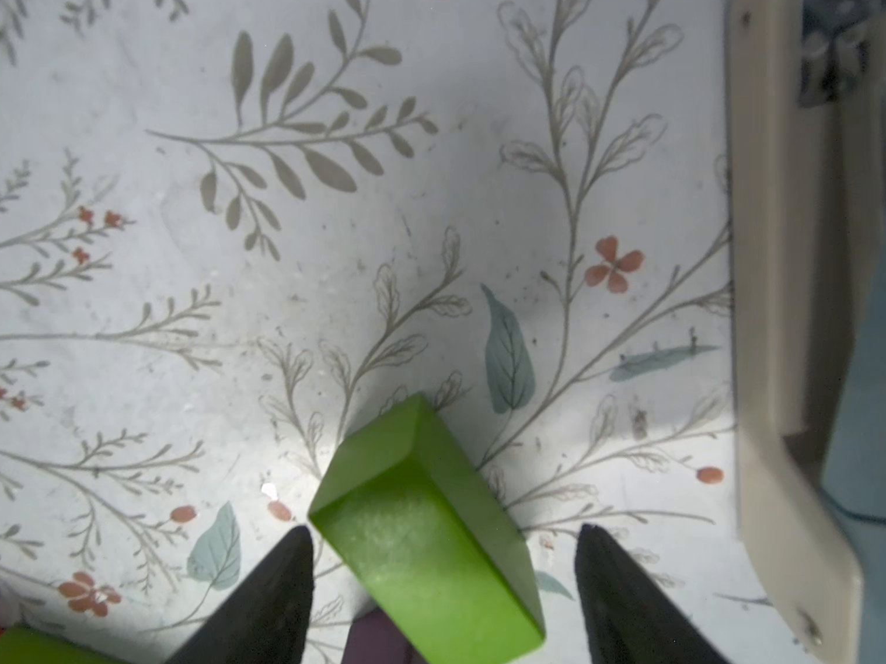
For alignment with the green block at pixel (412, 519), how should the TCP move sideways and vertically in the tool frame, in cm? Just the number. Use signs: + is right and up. (-1.0, +1.0)
